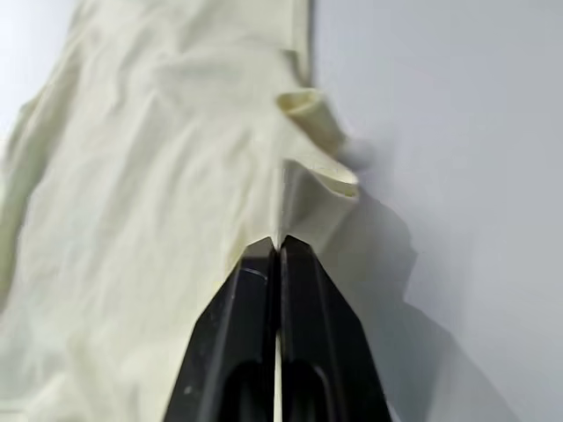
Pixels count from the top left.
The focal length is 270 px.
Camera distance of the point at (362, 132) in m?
about 0.142 metres
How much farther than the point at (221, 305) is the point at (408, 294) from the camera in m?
about 0.048 metres
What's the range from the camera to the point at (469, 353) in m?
about 0.097 metres
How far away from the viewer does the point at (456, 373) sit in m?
about 0.097 metres
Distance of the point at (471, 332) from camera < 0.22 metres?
yes
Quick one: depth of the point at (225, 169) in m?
about 0.164 metres
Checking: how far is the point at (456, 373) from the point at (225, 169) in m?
about 0.148 metres
